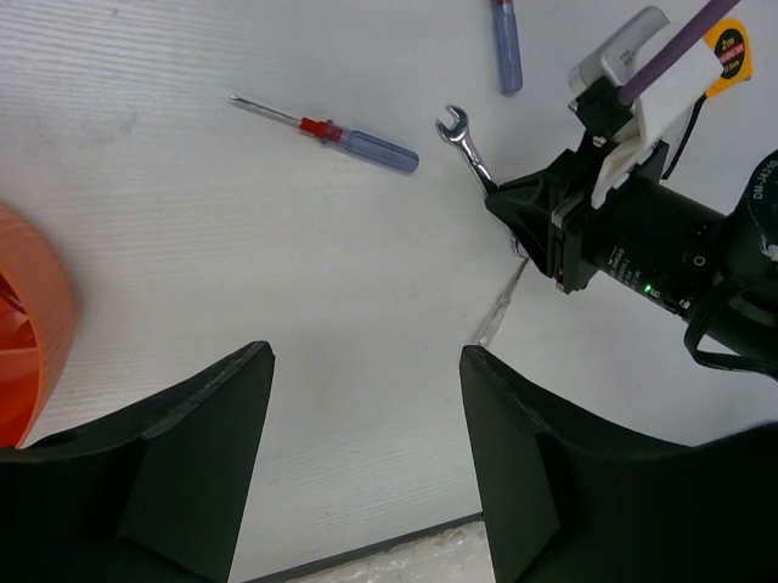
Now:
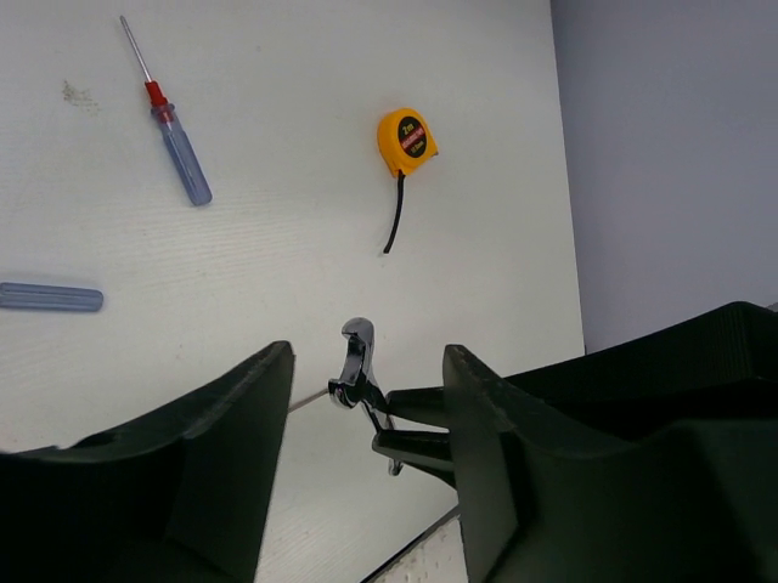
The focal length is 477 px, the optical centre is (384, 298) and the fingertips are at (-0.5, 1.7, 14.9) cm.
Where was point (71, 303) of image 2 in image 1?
[393, 160]
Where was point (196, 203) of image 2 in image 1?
[506, 89]
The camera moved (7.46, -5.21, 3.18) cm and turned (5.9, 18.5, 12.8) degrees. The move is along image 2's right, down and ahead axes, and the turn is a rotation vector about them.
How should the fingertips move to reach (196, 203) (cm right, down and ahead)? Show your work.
Match in image 1: (506, 89)
Lens distortion: small
Without the rotation = (506, 89) rotated by (-5.9, -18.5, -12.8) degrees = (308, 144)
Parallax in x = 308 - 196 = 112 px
Pixels from centre = 308 - 384 = -76 px
Depth = (focal length × move right - pixels from centre × move ahead) / parallax = (477 × 7.46 - (-76) × 3.18) / 112 = (3558.42 - (-241.68)) / 112 = 3800.1 / 112 = 33.9 cm
Right of the camera = (x - centre x) × depth / focal length = (196 - 384) × 33.9 / 477 = -13.4 cm
Down from the camera = (y - centre y) × depth / focal length = (203 - 298) × 33.9 / 477 = -6.8 cm
Offset = (right, down, depth) - fingertips = (-13.4, -6.8, 33.9) - (-0.5, 1.7, 14.9) = (-12.9, -8.5, 19.0) cm
Is that point where the fingertips would close? no
